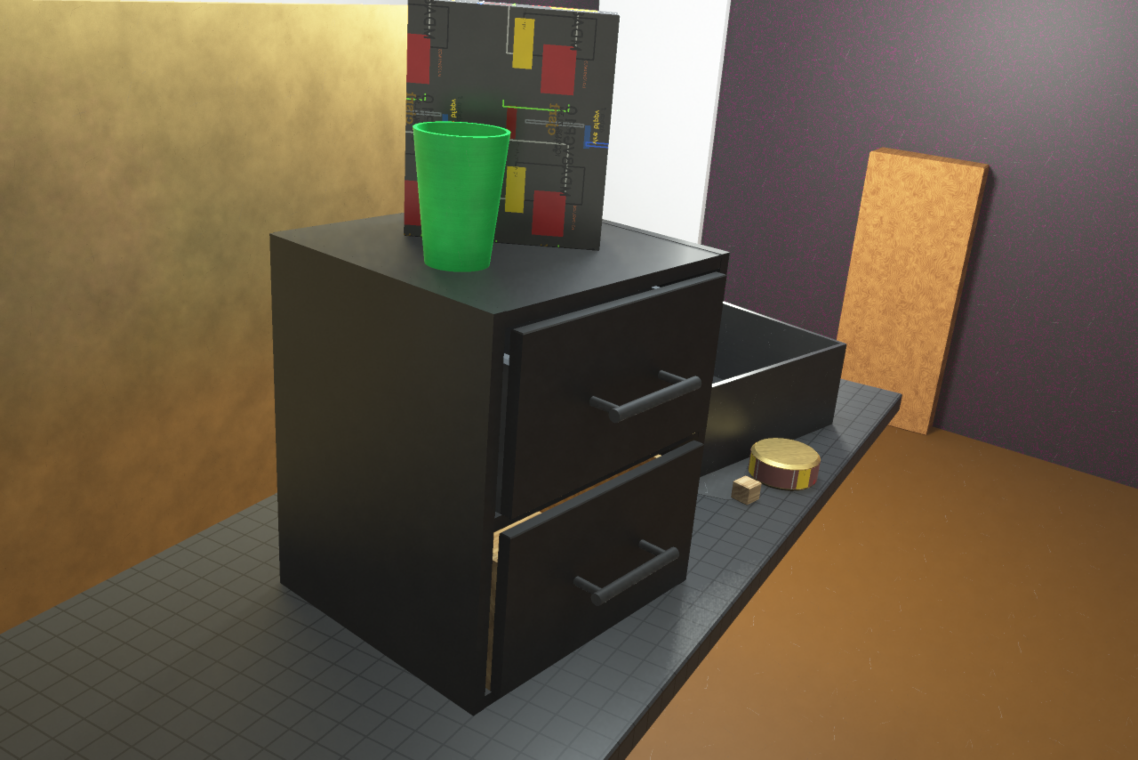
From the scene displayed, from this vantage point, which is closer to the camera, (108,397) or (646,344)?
(646,344)

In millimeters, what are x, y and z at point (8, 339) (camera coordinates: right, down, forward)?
(-596, -43, 1116)

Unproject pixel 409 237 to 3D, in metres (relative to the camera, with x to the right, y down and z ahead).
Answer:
(-0.138, -0.123, 0.908)

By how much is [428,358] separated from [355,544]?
0.216m

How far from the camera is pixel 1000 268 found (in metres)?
3.317

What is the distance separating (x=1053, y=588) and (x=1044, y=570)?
0.086 metres

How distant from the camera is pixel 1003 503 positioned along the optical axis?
10.090ft

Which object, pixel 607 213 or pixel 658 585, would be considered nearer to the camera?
pixel 658 585

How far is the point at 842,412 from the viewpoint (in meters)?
1.521

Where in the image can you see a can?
[784, 464]

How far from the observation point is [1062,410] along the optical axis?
3312 millimetres

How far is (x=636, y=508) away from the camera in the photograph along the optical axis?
927mm

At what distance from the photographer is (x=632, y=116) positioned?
11.809 feet

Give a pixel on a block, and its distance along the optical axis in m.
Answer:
(746, 490), 1.222 m

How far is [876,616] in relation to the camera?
246.9 centimetres

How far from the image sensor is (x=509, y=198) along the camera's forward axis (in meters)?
0.897

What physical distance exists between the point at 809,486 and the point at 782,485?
0.118ft

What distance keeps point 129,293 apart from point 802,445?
0.835 metres

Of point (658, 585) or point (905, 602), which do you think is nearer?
point (658, 585)
